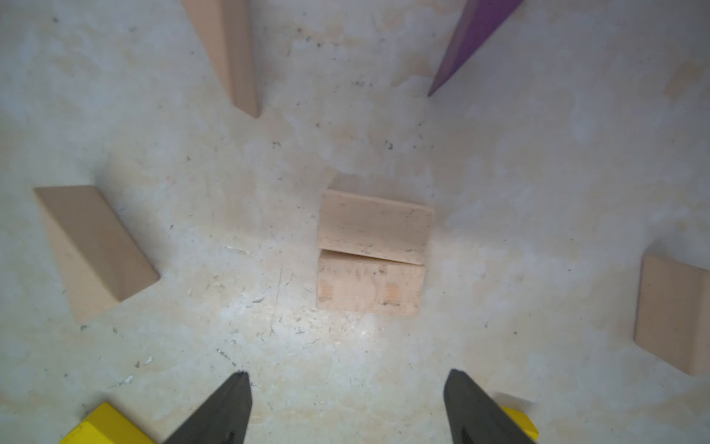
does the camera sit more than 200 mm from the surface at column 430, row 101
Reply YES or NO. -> NO.
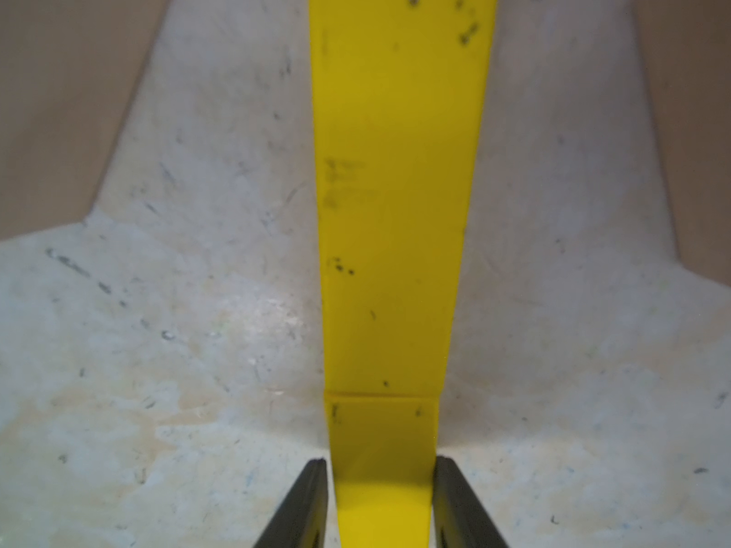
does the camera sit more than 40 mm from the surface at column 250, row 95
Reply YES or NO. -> YES.
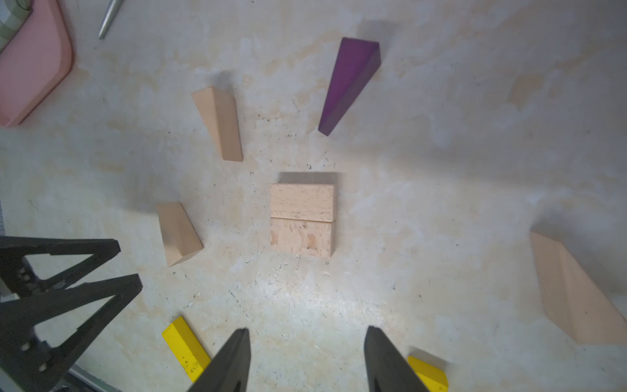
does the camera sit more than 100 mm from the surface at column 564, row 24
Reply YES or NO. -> YES.
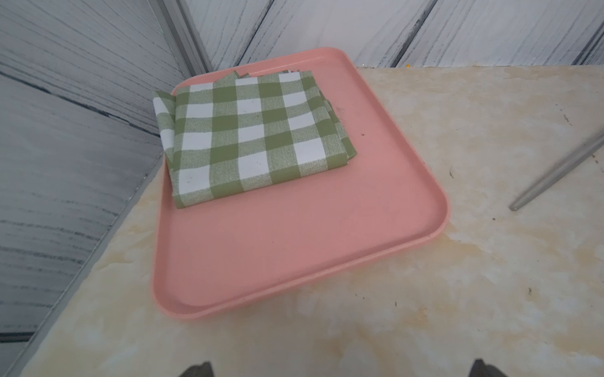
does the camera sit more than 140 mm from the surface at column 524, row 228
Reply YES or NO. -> YES.
